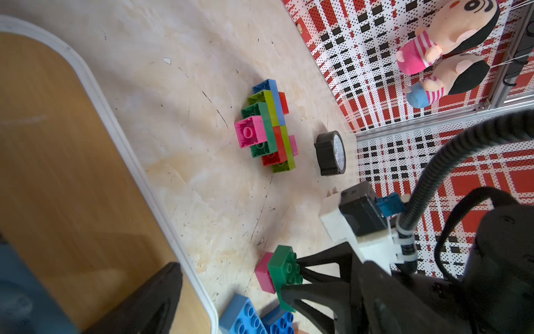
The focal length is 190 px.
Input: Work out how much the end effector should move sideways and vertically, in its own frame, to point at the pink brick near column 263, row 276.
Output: Left: 7 millimeters and down: 130 millimeters.
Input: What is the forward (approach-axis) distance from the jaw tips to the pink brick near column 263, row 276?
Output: 86 millimeters.
